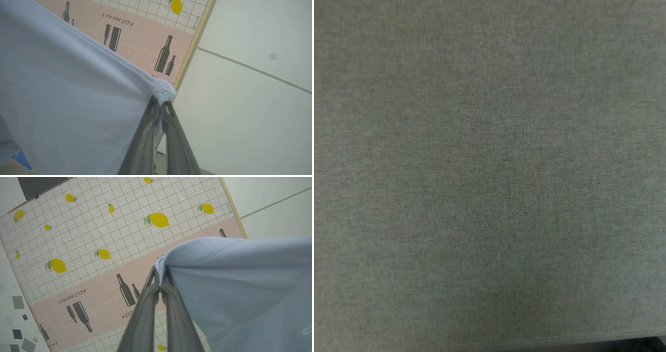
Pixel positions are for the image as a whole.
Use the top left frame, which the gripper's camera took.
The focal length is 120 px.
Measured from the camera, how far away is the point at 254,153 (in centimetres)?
83.6

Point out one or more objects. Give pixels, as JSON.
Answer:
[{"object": "garment", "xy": [73, 97]}]

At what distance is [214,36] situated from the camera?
71.5 centimetres

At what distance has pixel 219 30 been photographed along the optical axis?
706mm

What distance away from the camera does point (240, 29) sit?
696 millimetres

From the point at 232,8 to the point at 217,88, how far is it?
1.531 feet

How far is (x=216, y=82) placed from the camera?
75.8cm

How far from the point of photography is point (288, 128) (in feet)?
2.53

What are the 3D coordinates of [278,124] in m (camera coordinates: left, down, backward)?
(-0.813, 0.246, -0.774)

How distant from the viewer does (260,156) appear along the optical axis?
2.742 feet

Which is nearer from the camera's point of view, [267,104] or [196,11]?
[196,11]

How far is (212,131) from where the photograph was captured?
831 mm

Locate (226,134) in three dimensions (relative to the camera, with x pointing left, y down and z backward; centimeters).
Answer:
(-48.2, 32.6, -82.4)

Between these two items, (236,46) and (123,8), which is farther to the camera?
(236,46)

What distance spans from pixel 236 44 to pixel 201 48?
8.10 inches

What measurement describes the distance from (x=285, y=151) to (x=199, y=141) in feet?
2.00

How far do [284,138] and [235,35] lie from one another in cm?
78.9
